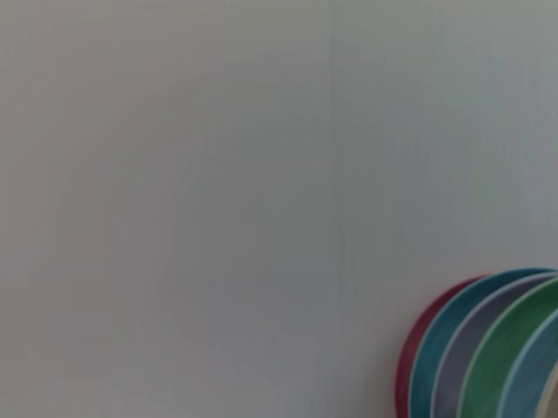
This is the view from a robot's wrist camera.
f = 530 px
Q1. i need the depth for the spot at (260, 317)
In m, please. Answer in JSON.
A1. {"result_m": 0.368}

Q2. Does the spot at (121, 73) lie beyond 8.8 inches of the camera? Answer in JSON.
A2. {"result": true}

